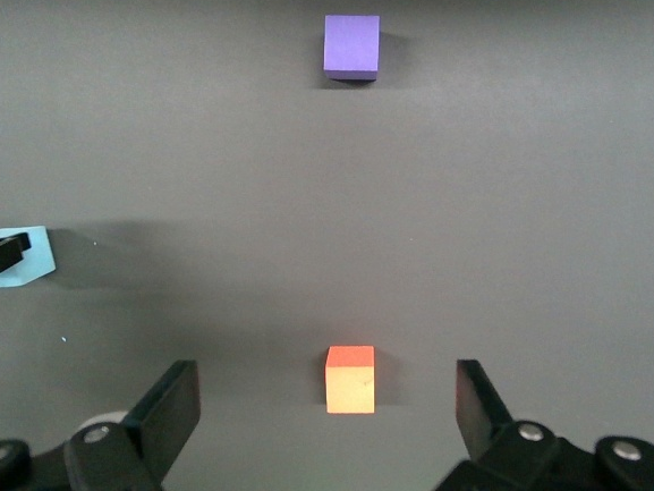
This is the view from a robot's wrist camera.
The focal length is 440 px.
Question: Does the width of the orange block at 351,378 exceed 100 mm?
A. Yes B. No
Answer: B.

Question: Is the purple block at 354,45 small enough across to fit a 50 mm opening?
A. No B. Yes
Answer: A.

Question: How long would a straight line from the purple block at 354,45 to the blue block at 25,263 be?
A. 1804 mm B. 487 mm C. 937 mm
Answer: B.

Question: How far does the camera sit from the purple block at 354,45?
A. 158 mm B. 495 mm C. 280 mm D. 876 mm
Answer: B.

